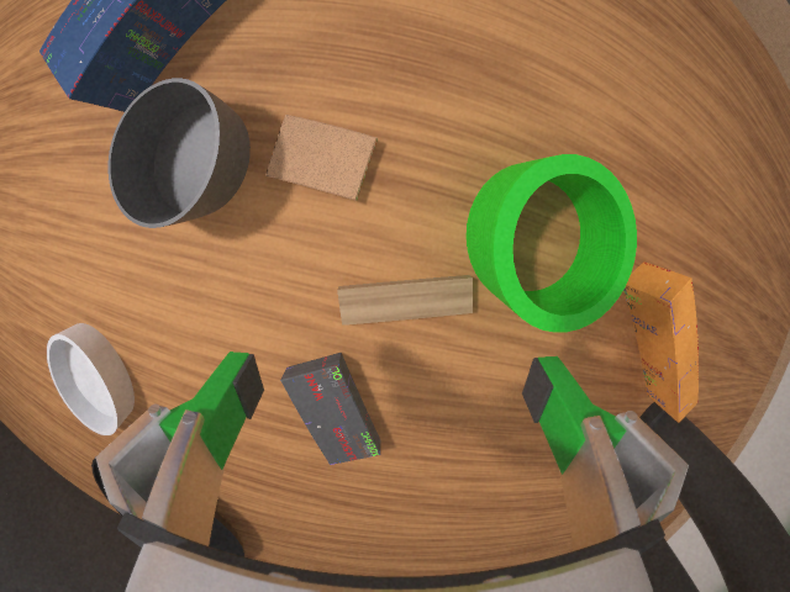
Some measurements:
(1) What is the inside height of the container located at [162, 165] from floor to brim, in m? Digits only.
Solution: 0.042
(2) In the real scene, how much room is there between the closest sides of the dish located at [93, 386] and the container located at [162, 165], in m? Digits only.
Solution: 0.142
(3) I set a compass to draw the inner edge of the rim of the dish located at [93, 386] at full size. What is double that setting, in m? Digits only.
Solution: 0.098
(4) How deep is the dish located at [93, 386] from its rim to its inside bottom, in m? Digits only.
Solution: 0.024
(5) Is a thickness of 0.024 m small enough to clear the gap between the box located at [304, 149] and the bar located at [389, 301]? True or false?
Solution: true
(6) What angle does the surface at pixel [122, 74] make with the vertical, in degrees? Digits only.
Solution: 0
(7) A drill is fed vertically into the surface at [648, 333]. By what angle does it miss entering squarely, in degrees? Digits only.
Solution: 90
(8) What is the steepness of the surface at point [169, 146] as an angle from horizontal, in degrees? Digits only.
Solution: 0
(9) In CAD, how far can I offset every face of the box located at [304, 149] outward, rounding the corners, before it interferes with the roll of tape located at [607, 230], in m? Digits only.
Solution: 0.066
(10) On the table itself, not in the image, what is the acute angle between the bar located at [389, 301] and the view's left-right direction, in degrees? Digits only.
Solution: 4
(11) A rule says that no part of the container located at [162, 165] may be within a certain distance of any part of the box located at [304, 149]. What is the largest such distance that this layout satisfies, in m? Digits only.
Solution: 0.015
